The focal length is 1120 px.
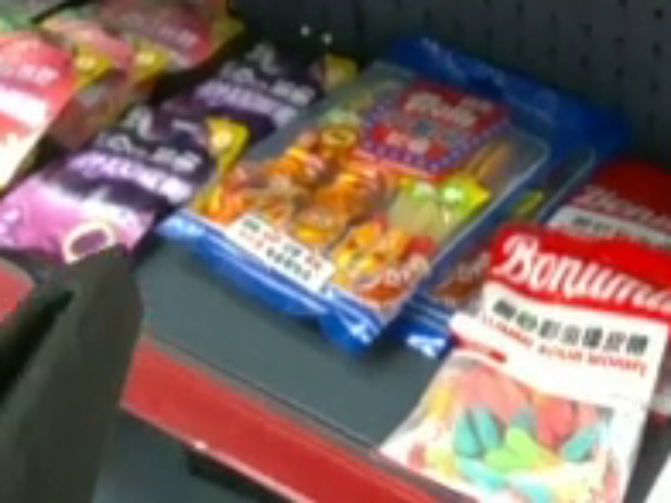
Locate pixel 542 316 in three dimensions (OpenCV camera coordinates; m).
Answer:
(0.108, 0.034, 0.572)

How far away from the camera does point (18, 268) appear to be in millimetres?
698

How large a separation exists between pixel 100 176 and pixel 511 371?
12.32 inches

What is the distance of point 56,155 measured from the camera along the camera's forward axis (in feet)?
2.567

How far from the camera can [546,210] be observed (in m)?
0.675

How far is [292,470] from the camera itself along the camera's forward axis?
1.950 feet

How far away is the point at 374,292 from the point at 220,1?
1.237 feet

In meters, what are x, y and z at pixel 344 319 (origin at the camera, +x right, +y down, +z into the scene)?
(0.007, 0.037, 0.602)

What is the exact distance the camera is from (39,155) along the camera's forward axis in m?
0.776

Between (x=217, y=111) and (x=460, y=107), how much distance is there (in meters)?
0.170

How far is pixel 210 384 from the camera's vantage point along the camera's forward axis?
620 mm

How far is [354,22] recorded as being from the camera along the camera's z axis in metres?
0.827

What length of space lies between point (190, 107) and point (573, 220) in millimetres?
282

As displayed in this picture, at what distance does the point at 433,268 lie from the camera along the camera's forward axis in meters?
0.623

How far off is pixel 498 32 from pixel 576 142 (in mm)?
98

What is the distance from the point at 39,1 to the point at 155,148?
10.15 inches

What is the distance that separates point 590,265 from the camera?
0.583 meters

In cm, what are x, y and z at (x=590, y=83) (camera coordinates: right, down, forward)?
(16.5, -10.7, 71.7)
